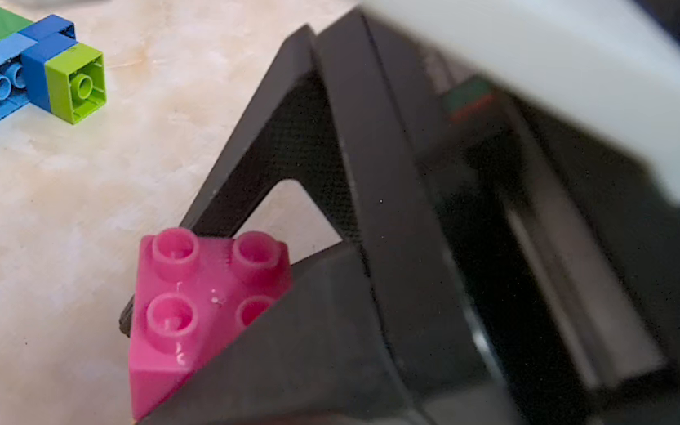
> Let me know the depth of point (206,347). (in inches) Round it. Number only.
4
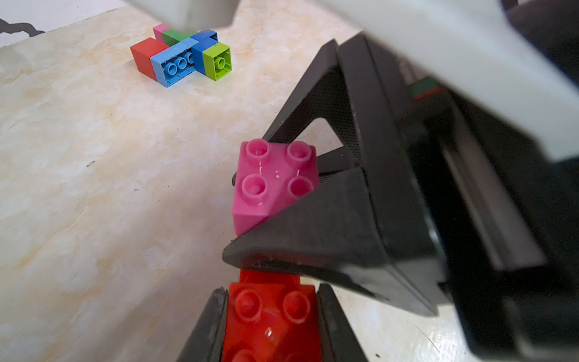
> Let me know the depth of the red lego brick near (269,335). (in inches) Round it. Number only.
3
